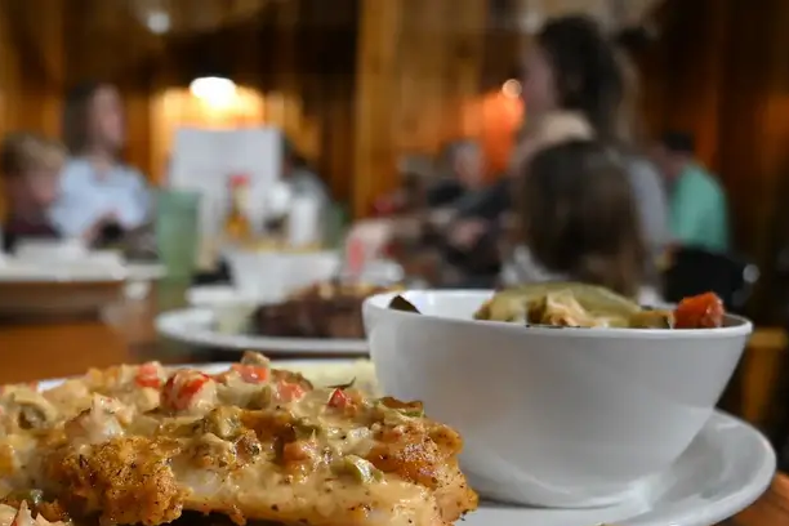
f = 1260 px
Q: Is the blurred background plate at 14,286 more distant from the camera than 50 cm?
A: yes
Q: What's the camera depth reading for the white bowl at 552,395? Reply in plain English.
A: The depth of the white bowl at 552,395 is 46.5 cm.
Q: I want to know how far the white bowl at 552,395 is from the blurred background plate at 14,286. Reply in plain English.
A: The distance from the white bowl at 552,395 to the blurred background plate at 14,286 is 73.1 cm.
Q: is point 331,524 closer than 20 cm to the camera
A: no
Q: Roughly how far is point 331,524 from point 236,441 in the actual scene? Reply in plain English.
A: The actual distance between point 331,524 and point 236,441 is close to 5.0 cm.
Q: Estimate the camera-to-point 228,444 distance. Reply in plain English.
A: The camera is separated from point 228,444 by 42.2 cm.
